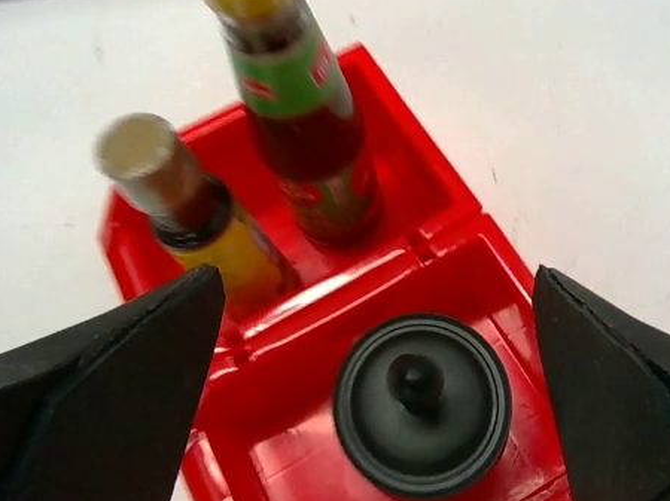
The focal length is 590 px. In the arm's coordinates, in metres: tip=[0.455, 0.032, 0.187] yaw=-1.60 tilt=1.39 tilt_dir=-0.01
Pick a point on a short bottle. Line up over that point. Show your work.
Short bottle: at (200, 216)
Spot straight below the gripper: (399, 347)
Error right in the picture ≈ -0.079 m
Error up in the picture ≈ 0.054 m
Picture right, in the arm's axes = (cos(yaw), sin(yaw)) = (cos(-1.60), sin(-1.60)) = (-0.029, -1.000)
Picture up, in the arm's axes = (-sin(yaw), cos(yaw)) = (1.000, -0.029)
Move = error right * picture right + error up * picture up = -0.079 * (-0.029, -1.000) + 0.054 * (1.000, -0.029) = (0.056, 0.077) m
New position = tip + move = (0.455, 0.032) + (0.056, 0.077) = (0.511, 0.109) m
Length of the move = sqrt(0.056^2 + 0.077^2) = 0.095 m
Lined up to begin with (within 0.02 m)? 0.095 >= 0.02, so no
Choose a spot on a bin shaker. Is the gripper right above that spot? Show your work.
Bin shaker: at (419, 403)
Spot straight below the gripper: (399, 347)
Error right in the picture ≈ 0.009 m
Error up in the picture ≈ -0.023 m
Picture right, in the arm's axes = (cos(yaw), sin(yaw)) = (cos(-1.60), sin(-1.60)) = (-0.029, -1.000)
Picture up, in the arm's axes = (-sin(yaw), cos(yaw)) = (1.000, -0.029)
Move = error right * picture right + error up * picture up = 0.009 * (-0.029, -1.000) + (-0.023) * (1.000, -0.029) = (-0.023, -0.008) m
New position = tip + move = (0.455, 0.032) + (-0.023, -0.008) = (0.432, 0.024) m
Length of the move = sqrt((-0.023)^2 + (-0.008)^2) = 0.024 m
Lined up (within 0.02 m)? 0.024 >= 0.02, so no
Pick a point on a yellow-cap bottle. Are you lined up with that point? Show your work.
Yellow-cap bottle: at (289, 75)
Spot straight below the gripper: (399, 347)
Error right in the picture ≈ -0.036 m
Error up in the picture ≈ 0.088 m
Picture right, in the arm's axes = (cos(yaw), sin(yaw)) = (cos(-1.60), sin(-1.60)) = (-0.029, -1.000)
Picture up, in the arm's axes = (-sin(yaw), cos(yaw)) = (1.000, -0.029)
Move = error right * picture right + error up * picture up = -0.036 * (-0.029, -1.000) + 0.088 * (1.000, -0.029) = (0.089, 0.033) m
New position = tip + move = (0.455, 0.032) + (0.089, 0.033) = (0.544, 0.065) m
Length of the move = sqrt(0.089^2 + 0.033^2) = 0.095 m
Lined up (within 0.02 m)? 0.095 >= 0.02, so no
